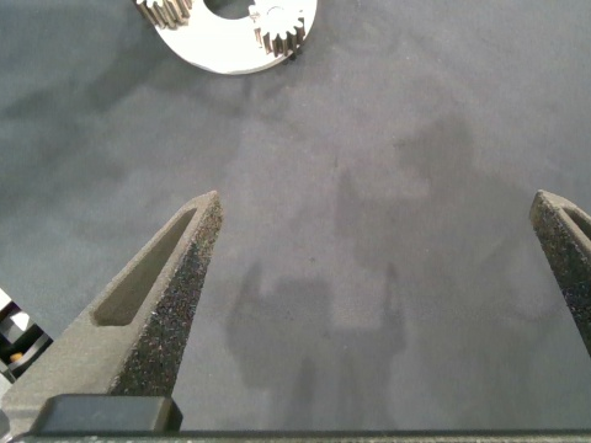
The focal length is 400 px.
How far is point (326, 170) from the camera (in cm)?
32.1
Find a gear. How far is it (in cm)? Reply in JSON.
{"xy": [272, 22], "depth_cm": 30.6}
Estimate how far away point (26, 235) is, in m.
0.30
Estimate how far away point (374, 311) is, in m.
0.31
